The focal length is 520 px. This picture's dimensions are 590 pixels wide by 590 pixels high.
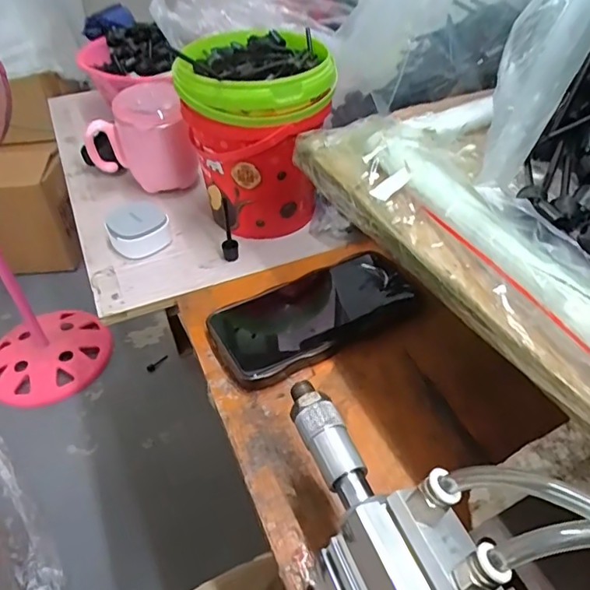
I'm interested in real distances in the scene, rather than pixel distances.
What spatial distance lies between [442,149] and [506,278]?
0.114 m

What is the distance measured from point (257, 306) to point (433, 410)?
252 mm

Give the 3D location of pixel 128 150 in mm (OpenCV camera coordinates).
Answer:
(-180, -156, 557)

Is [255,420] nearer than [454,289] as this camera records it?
No

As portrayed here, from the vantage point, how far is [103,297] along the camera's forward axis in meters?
0.448

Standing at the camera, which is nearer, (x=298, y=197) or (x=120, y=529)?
(x=298, y=197)

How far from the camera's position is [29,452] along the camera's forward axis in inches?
44.59

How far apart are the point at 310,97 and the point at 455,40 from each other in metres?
0.132

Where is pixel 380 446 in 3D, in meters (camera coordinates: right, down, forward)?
(0.056, 0.099, 0.338)

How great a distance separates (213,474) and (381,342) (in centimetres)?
84.4

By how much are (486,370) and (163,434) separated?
91.8 centimetres

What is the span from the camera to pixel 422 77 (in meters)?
0.437

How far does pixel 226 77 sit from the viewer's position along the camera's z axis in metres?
0.394

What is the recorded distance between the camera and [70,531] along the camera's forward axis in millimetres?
1093

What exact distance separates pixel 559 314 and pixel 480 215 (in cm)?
6.8

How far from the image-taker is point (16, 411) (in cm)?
122.3

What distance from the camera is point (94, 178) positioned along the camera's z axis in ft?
1.909

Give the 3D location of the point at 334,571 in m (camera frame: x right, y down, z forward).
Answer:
(0.017, 0.119, 0.223)

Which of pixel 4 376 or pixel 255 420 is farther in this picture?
pixel 4 376

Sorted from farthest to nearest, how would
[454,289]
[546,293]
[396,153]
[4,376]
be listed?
[4,376] > [396,153] > [454,289] > [546,293]

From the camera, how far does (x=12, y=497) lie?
764mm

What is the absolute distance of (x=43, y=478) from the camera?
3.656ft

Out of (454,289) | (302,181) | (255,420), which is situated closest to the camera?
(454,289)
